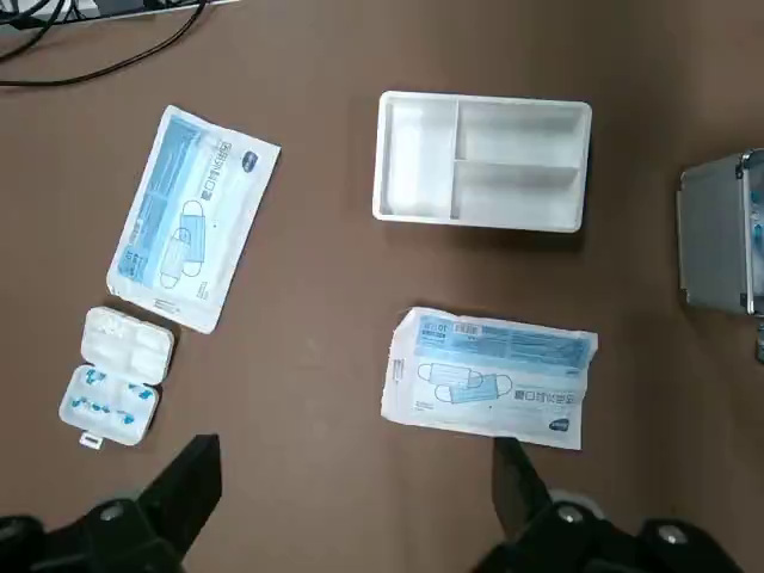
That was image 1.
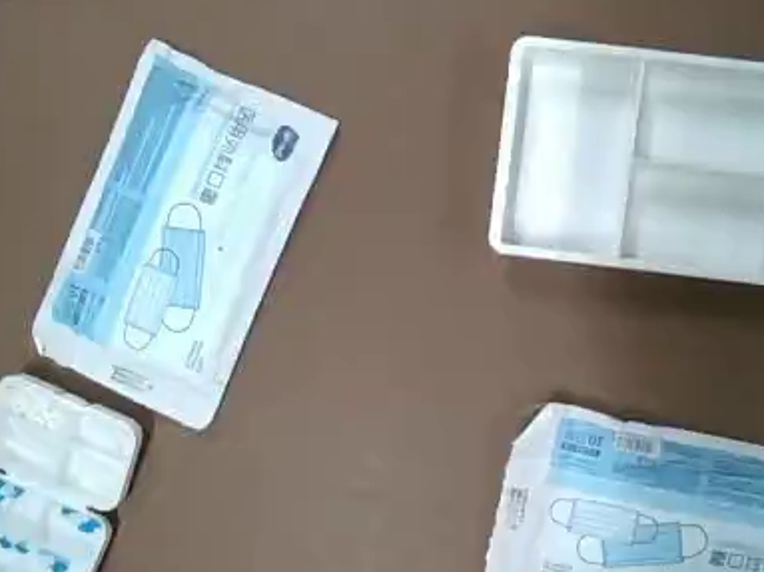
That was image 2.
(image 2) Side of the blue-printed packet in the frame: right.
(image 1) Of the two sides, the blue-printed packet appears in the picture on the left.
